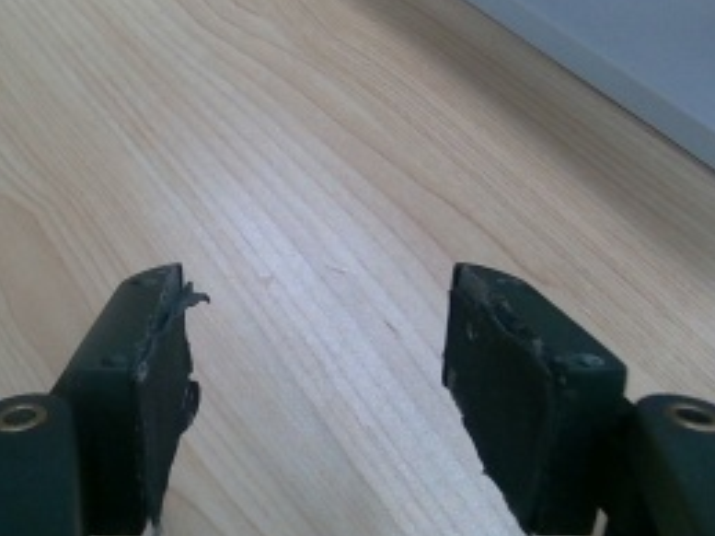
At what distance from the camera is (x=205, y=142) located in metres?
0.21

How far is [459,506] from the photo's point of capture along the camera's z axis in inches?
6.41

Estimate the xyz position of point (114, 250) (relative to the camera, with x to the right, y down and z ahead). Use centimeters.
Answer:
(-8.1, -0.6, 19.2)

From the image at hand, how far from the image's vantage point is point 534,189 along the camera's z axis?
213mm

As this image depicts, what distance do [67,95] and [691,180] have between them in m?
0.23

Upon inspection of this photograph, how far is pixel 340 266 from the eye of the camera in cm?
19.4

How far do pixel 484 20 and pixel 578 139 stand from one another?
0.07 meters

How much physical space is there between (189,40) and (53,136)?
0.07 metres

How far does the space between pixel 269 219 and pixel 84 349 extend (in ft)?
0.43

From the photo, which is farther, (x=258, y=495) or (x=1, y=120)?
(x=1, y=120)

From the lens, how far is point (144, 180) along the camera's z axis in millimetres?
205

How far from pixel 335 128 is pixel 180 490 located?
134mm

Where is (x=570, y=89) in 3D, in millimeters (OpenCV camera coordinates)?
(77, -66, 236)

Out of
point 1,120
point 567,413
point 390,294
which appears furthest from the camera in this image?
point 1,120

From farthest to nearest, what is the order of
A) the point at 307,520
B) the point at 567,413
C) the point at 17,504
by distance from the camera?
the point at 307,520 > the point at 567,413 > the point at 17,504

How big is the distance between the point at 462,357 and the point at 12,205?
172 millimetres

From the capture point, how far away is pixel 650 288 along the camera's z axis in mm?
198

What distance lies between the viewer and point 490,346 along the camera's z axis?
9.0cm

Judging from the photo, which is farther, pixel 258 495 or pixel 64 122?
pixel 64 122

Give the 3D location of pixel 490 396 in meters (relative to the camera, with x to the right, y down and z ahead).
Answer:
(0.019, 0.019, 0.091)

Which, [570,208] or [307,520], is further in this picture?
[570,208]

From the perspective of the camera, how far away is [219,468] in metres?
0.16

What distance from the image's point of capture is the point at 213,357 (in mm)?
177
